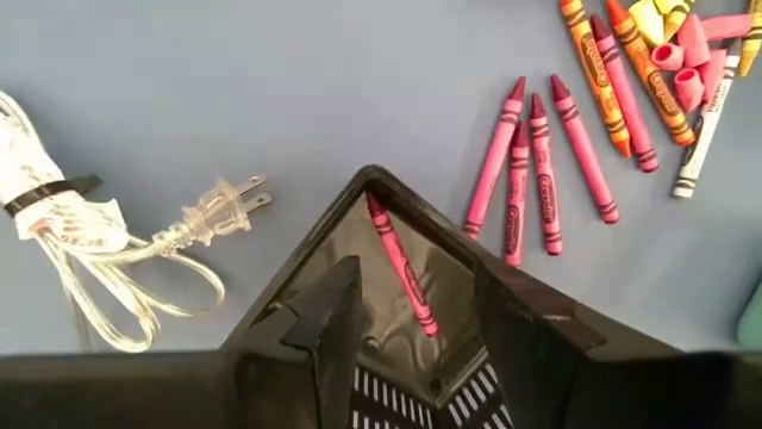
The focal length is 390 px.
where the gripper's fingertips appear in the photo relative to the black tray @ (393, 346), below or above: Above
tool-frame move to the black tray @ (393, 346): Left 0.2cm / down 9.8cm / forward 9.0cm
